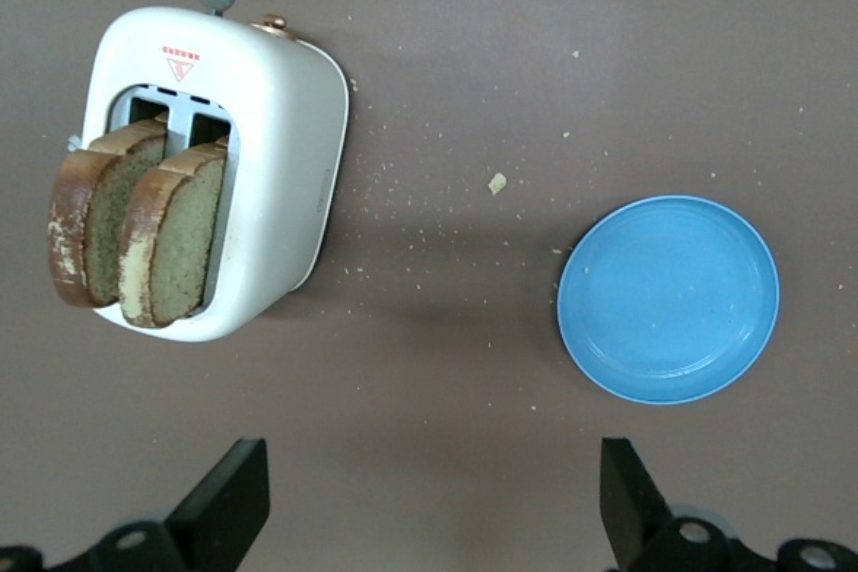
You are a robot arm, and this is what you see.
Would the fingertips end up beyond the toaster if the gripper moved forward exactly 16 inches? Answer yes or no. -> yes
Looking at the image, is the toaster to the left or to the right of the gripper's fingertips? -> left
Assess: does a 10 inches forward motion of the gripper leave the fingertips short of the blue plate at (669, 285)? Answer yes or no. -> yes
